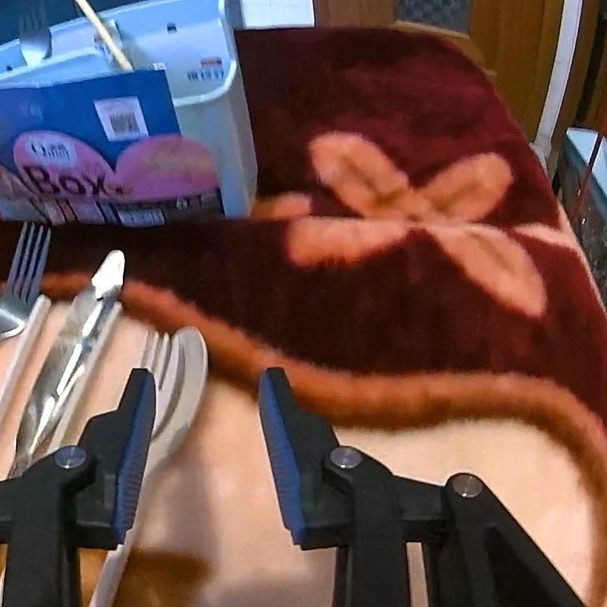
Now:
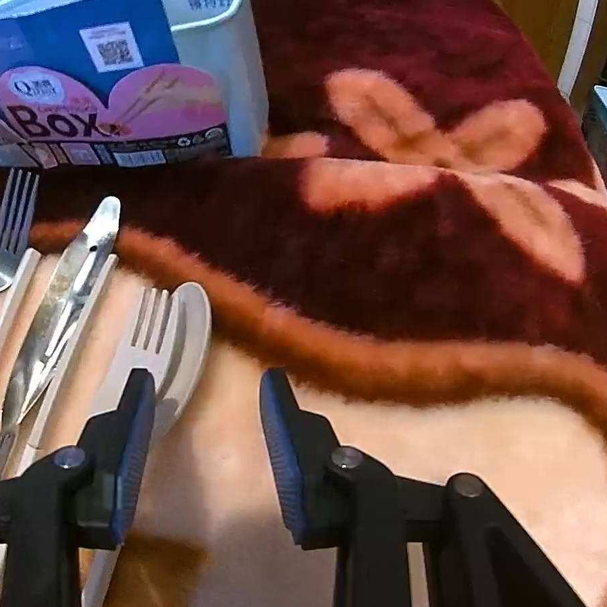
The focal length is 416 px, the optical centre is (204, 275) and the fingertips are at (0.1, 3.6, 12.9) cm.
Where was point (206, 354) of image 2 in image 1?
[203, 391]
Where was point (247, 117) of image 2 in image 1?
[238, 181]
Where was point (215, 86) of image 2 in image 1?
[210, 154]
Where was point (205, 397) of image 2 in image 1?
[203, 429]
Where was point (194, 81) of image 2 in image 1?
[191, 150]
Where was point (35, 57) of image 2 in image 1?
[52, 123]
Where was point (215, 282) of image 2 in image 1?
[211, 328]
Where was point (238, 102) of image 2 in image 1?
[230, 169]
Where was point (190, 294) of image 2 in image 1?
[188, 337]
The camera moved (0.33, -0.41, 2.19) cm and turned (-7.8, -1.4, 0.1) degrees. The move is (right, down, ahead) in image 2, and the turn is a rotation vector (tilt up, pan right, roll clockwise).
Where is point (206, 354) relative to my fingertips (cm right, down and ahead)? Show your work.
Same point in image 1: (203, 391)
Lens distortion: too large to triangulate
Depth by eye ≈ 14.1 cm
Right of the camera = (x - centre x) × depth / focal length = (206 - 204) × 14.1 / 416 = 0.1 cm
Down from the camera = (y - centre y) × depth / focal length = (354 - 275) × 14.1 / 416 = 2.7 cm
Offset = (right, down, depth) - fingertips = (0.1, 2.7, 14.1) - (0.1, 3.6, 12.9) = (0.0, -0.9, 1.2) cm
Between the fingers? maybe
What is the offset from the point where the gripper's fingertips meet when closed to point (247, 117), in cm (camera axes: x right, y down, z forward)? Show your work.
Same point in image 1: (238, 181)
Lens distortion: small
With the camera's turn undone = (238, 181) rotated by (7.8, 1.4, -0.1) degrees = (250, 119)
Parallax in x = 250 - 247 = 3 px, too small to triangulate
Depth by eye ≈ 19.1 cm
Right of the camera ≈ 2.1 cm
Down from the camera ≈ -7.7 cm
Offset = (right, down, depth) - fingertips = (2.1, -7.7, 19.1) - (0.1, 3.6, 12.9) = (2.0, -11.3, 6.2) cm
Between the fingers? no
